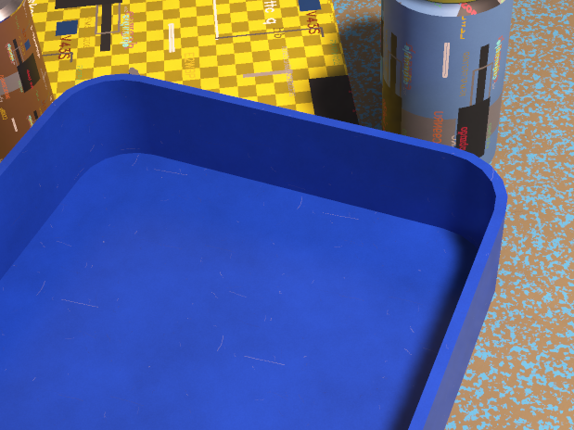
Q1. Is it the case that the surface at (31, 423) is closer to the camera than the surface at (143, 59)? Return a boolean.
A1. true

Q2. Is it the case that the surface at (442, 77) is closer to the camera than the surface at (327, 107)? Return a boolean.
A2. true

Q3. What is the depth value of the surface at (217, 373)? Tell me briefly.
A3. Depth: 23.1 inches.

